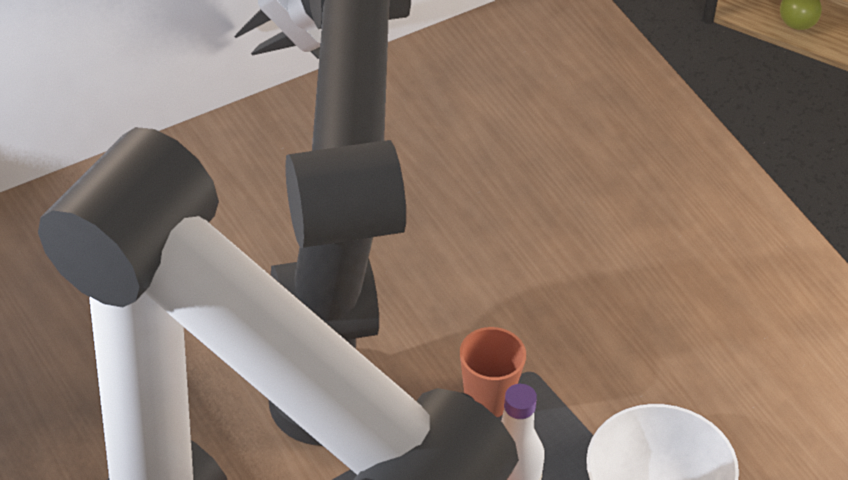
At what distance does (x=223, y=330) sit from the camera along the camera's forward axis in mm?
1949

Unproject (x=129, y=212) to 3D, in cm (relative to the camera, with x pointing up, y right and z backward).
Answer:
(2.2, -23.5, -191.3)

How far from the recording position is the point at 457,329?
2.63m

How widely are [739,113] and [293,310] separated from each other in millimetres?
2118

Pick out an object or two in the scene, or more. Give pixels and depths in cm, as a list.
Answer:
- cup (491, 365): 256.5 cm

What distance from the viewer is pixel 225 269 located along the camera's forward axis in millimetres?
1947

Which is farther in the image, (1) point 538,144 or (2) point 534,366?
(1) point 538,144

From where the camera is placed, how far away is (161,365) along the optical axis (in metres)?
2.07

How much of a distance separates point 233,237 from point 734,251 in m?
0.57

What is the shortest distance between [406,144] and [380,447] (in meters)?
0.89

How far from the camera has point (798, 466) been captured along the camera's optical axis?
2.53m

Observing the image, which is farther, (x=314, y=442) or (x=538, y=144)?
(x=538, y=144)

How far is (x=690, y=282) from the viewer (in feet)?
8.82

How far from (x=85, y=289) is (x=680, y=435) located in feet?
2.63

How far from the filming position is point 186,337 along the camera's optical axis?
8.556ft

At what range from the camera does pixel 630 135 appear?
283.1 cm

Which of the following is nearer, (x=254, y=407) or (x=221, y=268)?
(x=221, y=268)

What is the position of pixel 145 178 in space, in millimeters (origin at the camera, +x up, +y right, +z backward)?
(49, -224, -1932)
